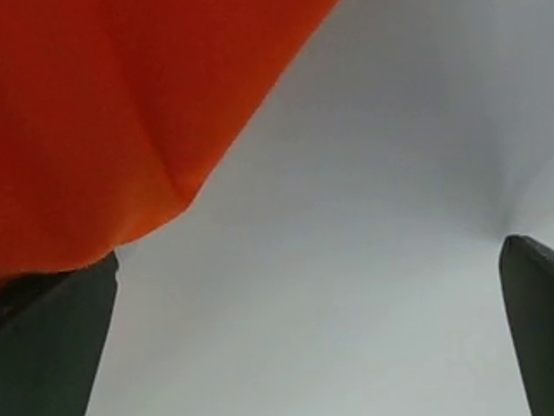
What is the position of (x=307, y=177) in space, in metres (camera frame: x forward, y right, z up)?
(0.142, 0.007, 0.006)

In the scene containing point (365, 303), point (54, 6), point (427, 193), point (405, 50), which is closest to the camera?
point (54, 6)

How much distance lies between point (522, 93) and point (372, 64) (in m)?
0.031

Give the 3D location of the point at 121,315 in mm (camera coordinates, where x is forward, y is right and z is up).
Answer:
(166, -37, -26)

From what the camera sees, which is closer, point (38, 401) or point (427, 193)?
point (38, 401)

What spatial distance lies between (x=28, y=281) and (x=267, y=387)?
86 mm

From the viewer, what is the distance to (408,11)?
12.1 cm

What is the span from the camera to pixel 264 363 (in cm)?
17.8

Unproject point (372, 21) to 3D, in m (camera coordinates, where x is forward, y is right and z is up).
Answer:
(0.121, 0.018, 0.034)

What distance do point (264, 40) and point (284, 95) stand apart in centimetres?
2.4

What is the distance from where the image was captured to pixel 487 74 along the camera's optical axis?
0.421 feet

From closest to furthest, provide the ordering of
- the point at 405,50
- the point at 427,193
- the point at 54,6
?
the point at 54,6, the point at 405,50, the point at 427,193

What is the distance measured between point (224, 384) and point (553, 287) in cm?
9.7

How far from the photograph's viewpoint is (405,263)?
0.158 metres

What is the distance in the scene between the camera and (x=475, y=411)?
0.639 ft

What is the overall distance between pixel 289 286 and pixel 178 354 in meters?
0.037

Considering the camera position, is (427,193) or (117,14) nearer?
(117,14)

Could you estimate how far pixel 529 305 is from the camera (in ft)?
0.425

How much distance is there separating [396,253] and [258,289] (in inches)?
1.33

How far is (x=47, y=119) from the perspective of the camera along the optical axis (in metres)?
0.109

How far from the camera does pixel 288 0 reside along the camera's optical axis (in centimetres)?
10.3

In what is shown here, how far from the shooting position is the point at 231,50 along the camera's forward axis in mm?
107

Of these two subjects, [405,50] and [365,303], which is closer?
[405,50]
